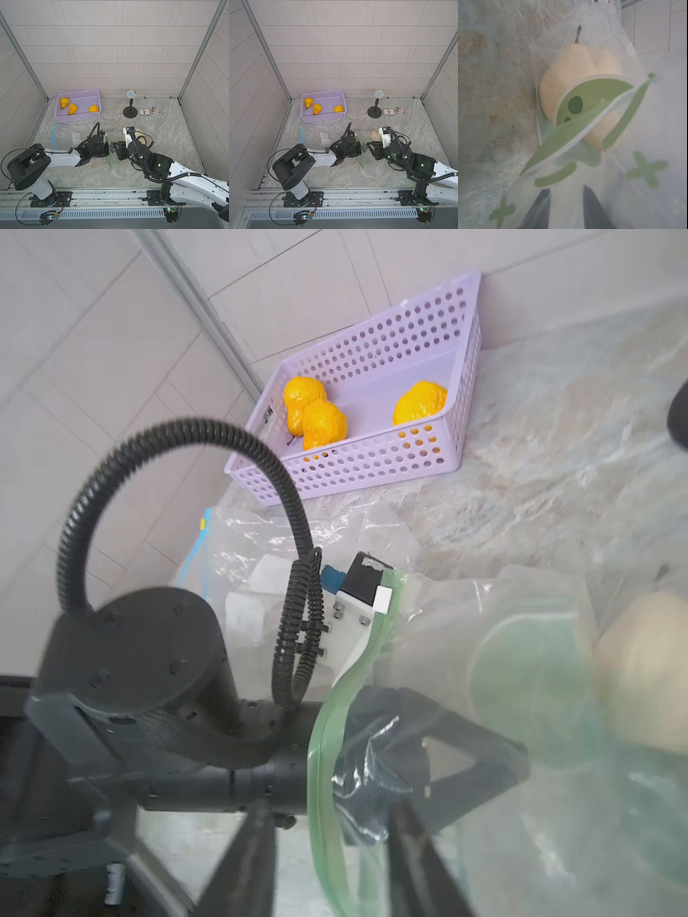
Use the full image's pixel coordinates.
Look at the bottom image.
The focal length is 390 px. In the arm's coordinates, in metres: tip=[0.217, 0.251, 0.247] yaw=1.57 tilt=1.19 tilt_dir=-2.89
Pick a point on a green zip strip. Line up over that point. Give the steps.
Green zip strip: pixel (326, 766)
Where the gripper would land: (513, 876)
Offset right in the image ~ -0.044 m
Offset up in the image ~ 0.031 m
Image right, in the arm's axes = (cos(yaw), sin(yaw)) = (cos(1.57), sin(1.57)) = (0.001, 1.000)
Image up, in the arm's axes = (-sin(yaw), cos(yaw)) = (-1.000, 0.001)
Move = offset right * image right + offset up * image up = -0.044 * (0.001, 1.000) + 0.031 * (-1.000, 0.001) = (-0.031, -0.044) m
New position = tip + move = (0.217, 0.251) + (-0.031, -0.044) = (0.186, 0.207) m
Length of the move = sqrt((-0.031)**2 + (-0.044)**2) = 0.054 m
Lined up before the move (within 0.02 m)? 0.054 >= 0.02, so no
